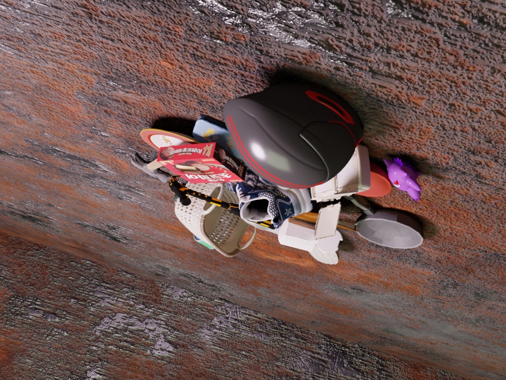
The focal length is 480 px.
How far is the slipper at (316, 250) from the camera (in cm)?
144.0
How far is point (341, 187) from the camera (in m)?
0.927
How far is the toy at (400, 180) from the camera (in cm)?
98.1
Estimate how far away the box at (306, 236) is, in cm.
131.7
